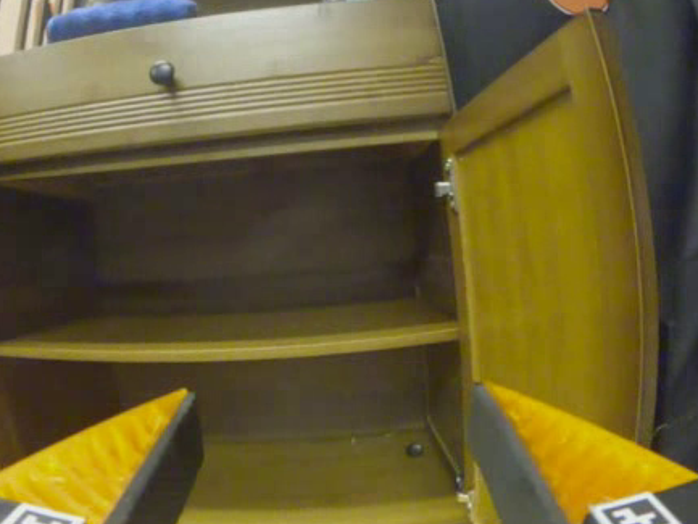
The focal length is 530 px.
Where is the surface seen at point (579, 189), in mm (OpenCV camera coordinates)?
(122, -40, 253)

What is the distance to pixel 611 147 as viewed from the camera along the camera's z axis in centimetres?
21.0

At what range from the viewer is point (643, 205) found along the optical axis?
0.203m

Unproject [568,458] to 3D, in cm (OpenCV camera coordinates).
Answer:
(5.2, 5.6, 11.0)

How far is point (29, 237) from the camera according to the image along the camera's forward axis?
60.5 centimetres

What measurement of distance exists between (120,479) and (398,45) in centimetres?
49.1

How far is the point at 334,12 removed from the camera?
0.474 m

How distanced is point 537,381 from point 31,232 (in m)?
0.636

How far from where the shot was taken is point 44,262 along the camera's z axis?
643 millimetres

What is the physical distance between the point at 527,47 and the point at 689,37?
1.383 feet

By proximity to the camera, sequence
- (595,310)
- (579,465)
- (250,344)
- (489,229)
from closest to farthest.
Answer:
(579,465)
(595,310)
(489,229)
(250,344)

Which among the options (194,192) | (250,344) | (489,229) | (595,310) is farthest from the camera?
(194,192)

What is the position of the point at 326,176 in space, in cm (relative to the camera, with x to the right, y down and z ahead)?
(-3.7, -15.8, 84.0)

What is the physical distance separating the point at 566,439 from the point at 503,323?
0.958 feet

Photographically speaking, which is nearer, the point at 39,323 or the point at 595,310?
the point at 595,310

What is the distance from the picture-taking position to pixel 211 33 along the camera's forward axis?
0.469 m

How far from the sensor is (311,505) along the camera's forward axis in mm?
629

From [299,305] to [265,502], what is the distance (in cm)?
36.9

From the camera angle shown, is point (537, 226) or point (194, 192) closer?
point (537, 226)

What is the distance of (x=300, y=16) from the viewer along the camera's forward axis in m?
0.473

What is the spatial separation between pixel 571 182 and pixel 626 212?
0.058 metres

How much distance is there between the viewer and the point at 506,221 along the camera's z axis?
0.369m

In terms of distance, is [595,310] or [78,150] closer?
[595,310]
